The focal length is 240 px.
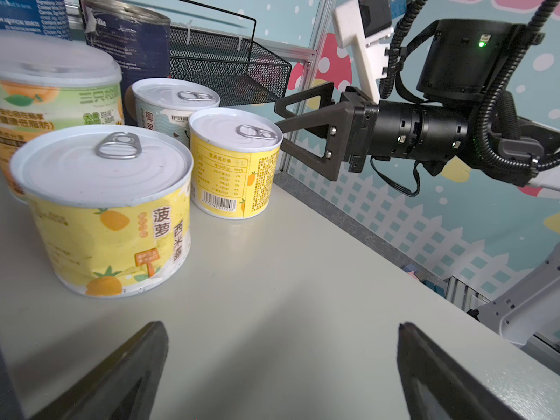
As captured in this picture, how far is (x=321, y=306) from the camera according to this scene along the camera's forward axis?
15.7 cm

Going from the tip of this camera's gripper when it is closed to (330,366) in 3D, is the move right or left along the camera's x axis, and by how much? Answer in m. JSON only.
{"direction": "right", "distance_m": 0.028}

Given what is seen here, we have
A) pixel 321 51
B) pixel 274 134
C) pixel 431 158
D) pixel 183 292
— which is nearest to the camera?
pixel 183 292

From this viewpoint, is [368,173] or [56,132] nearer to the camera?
[56,132]

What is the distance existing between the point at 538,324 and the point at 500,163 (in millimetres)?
354

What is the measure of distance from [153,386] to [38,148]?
11.4cm

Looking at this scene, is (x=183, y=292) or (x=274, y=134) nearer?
(x=183, y=292)

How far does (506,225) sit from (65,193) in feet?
2.925

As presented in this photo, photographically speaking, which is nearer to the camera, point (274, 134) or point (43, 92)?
point (43, 92)

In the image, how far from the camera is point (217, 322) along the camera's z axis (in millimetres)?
133

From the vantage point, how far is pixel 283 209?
0.226m

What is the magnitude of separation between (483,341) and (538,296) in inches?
13.61

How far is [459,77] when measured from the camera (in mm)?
200

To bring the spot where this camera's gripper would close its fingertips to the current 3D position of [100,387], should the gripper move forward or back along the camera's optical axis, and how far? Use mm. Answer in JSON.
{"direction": "back", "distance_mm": 31}

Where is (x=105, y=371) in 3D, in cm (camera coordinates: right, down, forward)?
(-5.0, 4.3, 6.9)

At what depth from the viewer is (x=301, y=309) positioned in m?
0.152

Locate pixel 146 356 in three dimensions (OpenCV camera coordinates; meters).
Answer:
(-0.047, 0.048, 0.084)

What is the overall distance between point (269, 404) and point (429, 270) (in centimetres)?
87.5

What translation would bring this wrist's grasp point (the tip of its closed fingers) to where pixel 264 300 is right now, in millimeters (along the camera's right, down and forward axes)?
(-9, 6, 55)

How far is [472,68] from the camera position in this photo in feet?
0.634

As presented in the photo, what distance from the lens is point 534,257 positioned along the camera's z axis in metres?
0.623

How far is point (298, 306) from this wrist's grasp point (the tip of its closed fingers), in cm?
6.0

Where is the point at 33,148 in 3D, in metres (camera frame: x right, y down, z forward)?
(-0.116, -0.027, 0.109)

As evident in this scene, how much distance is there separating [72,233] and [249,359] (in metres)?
0.099

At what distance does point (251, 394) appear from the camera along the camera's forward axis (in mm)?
111

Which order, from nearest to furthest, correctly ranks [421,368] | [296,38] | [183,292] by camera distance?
[421,368] < [183,292] < [296,38]

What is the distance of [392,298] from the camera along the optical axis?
6.96 inches
